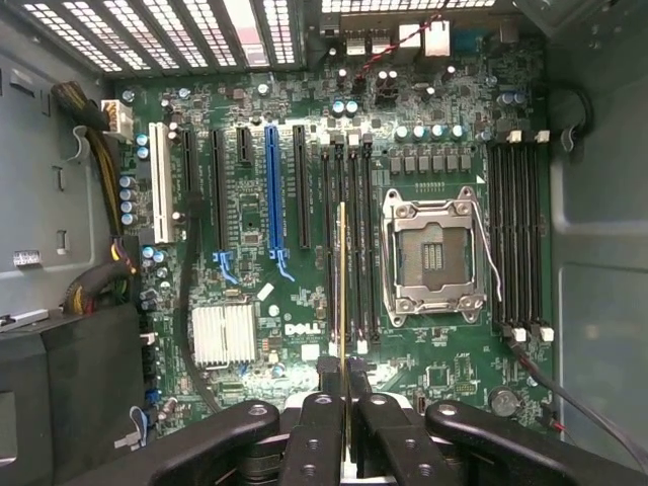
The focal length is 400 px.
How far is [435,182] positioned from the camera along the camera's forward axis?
299 millimetres

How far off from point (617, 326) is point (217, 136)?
294 millimetres

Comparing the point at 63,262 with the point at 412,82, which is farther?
the point at 412,82

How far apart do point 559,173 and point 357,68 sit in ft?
0.558

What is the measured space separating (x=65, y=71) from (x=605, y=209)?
35.1 cm

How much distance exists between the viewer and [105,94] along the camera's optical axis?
0.952ft

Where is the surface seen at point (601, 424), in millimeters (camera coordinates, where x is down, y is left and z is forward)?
(101, -159, 224)

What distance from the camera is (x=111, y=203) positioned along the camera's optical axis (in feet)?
0.946

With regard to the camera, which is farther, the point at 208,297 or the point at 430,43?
the point at 208,297

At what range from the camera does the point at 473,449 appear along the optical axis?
0.095 metres

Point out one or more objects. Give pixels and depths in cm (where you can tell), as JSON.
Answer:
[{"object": "ram", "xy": [343, 294]}, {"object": "motherboard", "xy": [252, 217], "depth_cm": 29.9}]

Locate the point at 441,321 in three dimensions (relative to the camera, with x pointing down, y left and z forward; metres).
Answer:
(0.056, -0.091, 0.303)

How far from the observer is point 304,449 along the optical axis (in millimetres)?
82

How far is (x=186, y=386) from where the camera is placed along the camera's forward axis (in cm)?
30.3

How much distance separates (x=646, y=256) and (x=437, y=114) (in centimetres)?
16.1

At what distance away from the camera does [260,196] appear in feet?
0.981

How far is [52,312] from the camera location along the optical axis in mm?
224
